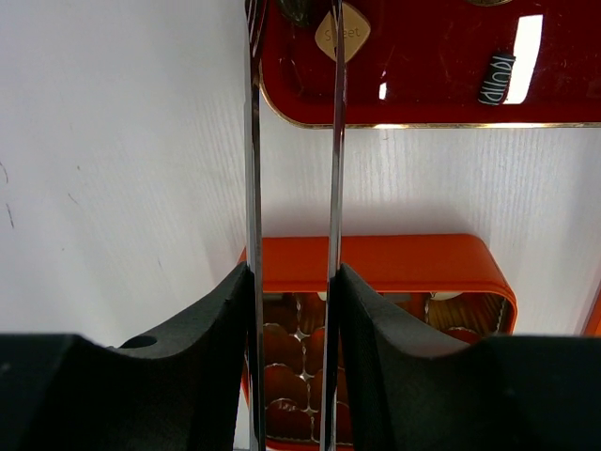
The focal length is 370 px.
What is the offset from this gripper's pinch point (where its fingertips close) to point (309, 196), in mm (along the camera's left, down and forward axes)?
(-9, -40, 107)

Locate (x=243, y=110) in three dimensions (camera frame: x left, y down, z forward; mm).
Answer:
(36, -73, 230)

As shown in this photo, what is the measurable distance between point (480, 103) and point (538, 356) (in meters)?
0.210

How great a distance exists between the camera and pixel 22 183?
28.0 centimetres

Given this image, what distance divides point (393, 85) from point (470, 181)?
0.081 meters

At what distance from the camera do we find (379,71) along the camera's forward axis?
0.683 feet

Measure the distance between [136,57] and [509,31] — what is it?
0.212 m

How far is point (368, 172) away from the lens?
242mm

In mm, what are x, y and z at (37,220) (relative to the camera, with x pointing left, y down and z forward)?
(215, -6, 297)

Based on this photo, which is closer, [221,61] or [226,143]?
[221,61]

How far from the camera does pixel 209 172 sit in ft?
0.841

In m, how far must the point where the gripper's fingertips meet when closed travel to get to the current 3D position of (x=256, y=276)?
0.015

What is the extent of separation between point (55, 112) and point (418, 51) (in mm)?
235

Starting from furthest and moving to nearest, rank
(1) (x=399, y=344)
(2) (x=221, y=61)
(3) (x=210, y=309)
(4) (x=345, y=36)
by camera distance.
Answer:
(2) (x=221, y=61)
(4) (x=345, y=36)
(3) (x=210, y=309)
(1) (x=399, y=344)

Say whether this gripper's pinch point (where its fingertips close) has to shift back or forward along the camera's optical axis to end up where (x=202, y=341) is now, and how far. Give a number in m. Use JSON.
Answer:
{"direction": "back", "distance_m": 0.076}

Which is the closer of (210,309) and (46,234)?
(210,309)

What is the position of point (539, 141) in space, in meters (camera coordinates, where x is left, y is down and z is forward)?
(-0.143, -0.052, 0.218)

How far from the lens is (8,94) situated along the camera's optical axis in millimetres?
244

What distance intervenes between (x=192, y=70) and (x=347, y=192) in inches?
4.90

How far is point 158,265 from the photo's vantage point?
1.001 feet

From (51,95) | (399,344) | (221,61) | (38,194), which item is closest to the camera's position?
(399,344)

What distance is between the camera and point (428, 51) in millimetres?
200

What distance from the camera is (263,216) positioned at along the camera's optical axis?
0.882 feet

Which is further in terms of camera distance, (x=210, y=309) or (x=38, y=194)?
(x=38, y=194)

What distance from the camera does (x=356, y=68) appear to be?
20.9cm

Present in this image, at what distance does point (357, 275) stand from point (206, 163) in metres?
0.162

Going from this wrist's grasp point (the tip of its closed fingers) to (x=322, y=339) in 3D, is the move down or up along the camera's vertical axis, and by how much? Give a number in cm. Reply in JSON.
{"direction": "down", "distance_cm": 6.3}
